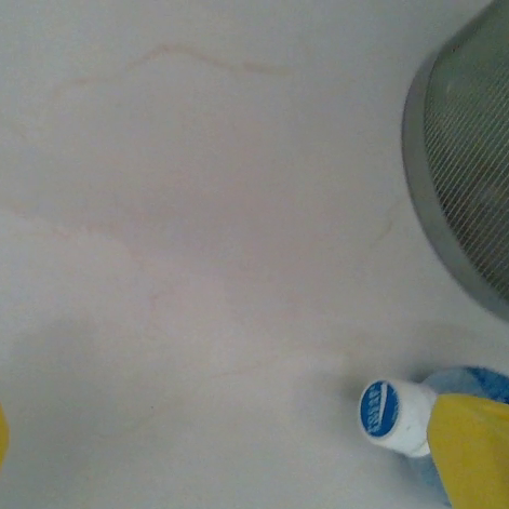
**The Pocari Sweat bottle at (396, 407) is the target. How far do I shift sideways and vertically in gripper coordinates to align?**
right 0.08 m and down 0.06 m

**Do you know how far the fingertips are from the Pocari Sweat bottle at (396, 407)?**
0.12 m

